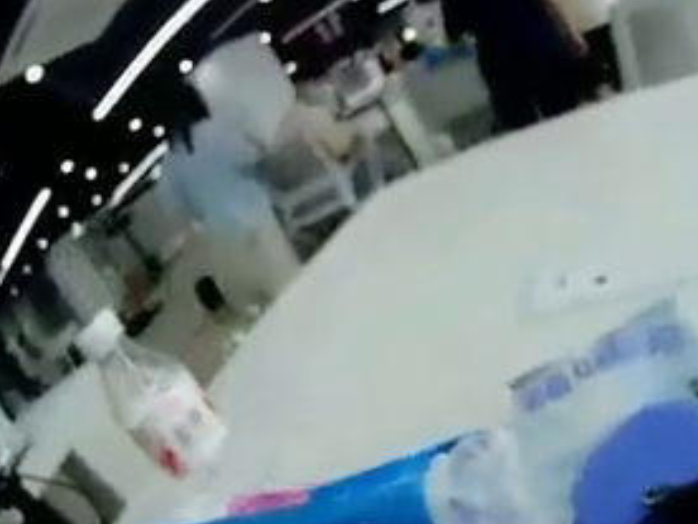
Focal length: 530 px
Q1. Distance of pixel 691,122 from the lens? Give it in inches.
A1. 20.5

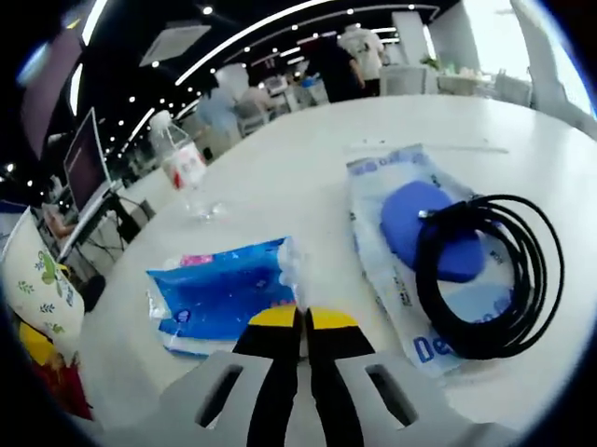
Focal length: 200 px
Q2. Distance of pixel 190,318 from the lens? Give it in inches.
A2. 5.2

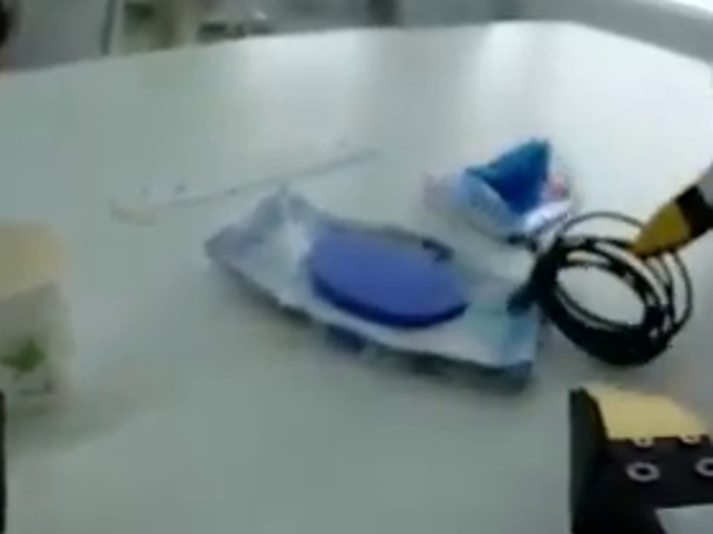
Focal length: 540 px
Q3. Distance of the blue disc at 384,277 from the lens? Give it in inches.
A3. 13.6

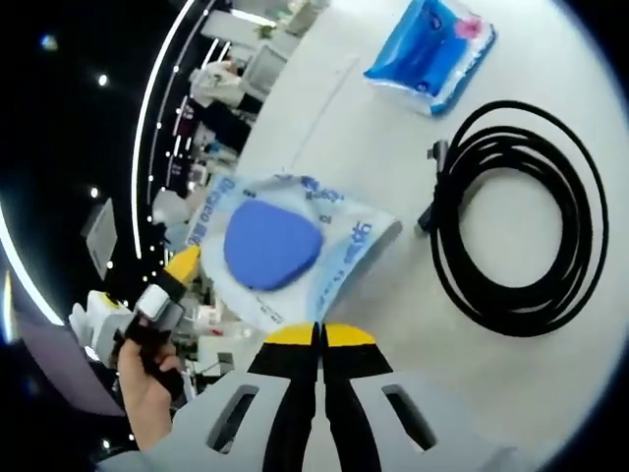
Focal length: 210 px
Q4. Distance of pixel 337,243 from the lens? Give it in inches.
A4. 5.0

